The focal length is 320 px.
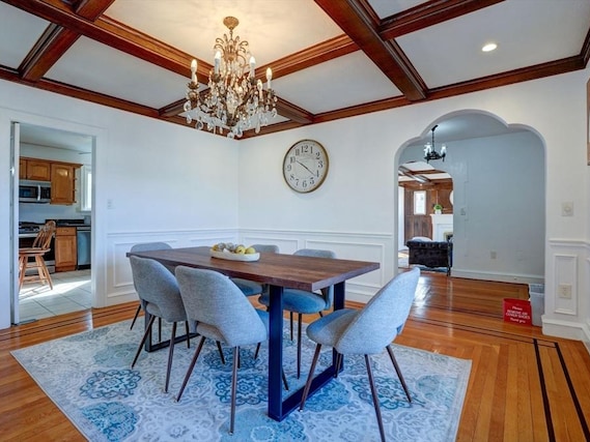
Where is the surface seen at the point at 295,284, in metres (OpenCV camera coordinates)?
(0.00, 0.31, 1.58)

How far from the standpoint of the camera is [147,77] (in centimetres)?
305

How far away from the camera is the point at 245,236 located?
5259 millimetres

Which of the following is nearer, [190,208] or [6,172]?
[6,172]

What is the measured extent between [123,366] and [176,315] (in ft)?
2.18

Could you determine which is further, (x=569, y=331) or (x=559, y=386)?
(x=569, y=331)

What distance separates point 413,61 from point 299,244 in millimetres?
2704

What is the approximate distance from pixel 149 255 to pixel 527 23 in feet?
10.7

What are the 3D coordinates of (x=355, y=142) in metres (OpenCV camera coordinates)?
(0.76, -1.01, 4.11)

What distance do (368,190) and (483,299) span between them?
84.3 inches

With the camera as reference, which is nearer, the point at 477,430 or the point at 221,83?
the point at 477,430

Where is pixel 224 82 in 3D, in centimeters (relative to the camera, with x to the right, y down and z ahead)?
(-52, -101, 230)

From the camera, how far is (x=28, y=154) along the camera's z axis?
582 centimetres

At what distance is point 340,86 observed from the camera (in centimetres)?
335

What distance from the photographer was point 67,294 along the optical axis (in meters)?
4.19

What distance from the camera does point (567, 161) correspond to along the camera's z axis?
9.65ft

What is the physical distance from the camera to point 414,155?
6334 mm

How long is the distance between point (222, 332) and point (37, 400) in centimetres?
124

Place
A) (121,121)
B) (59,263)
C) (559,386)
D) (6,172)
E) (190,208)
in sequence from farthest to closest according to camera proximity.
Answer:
(59,263) > (190,208) > (121,121) > (6,172) > (559,386)

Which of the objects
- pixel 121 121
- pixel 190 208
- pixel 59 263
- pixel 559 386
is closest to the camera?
pixel 559 386

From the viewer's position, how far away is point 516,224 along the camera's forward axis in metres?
5.58

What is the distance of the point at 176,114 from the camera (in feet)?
13.2

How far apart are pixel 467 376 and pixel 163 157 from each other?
13.3 ft
